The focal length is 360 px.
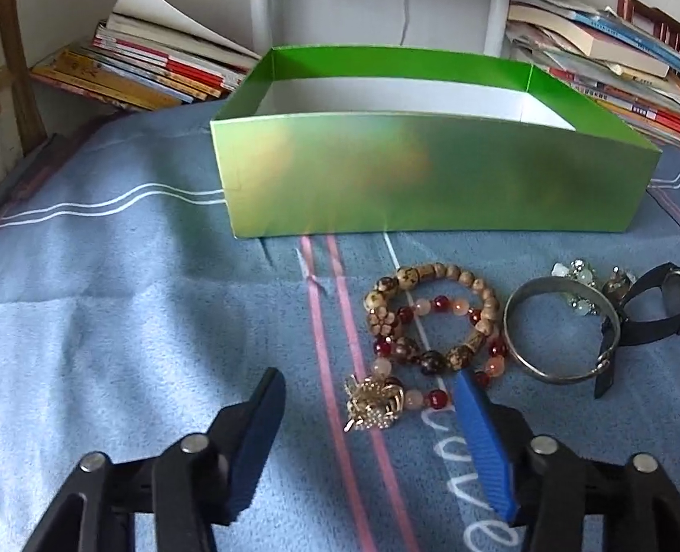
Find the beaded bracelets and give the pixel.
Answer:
(433, 326)

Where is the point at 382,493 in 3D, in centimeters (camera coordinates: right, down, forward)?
(1.3, 7.5, 10.8)

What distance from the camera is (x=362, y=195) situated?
0.187 metres

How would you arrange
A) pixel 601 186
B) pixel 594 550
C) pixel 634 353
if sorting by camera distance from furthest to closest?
pixel 601 186
pixel 634 353
pixel 594 550

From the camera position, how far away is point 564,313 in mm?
162

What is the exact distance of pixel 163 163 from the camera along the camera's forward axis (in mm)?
277

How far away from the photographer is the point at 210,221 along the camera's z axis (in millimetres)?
215

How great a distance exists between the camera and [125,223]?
0.217 metres

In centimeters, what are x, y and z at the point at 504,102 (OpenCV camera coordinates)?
(17.0, -18.4, 32.2)

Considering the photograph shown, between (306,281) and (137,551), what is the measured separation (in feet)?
0.483

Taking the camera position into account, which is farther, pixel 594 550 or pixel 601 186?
pixel 601 186

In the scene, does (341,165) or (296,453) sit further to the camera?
(341,165)

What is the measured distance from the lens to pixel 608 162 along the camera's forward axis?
16.7 cm

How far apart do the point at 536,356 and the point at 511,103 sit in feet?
0.974

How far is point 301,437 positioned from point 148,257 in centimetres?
13.5

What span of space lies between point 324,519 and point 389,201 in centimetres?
15.4

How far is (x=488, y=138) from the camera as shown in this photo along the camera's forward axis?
16.2cm

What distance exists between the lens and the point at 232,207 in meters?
0.188
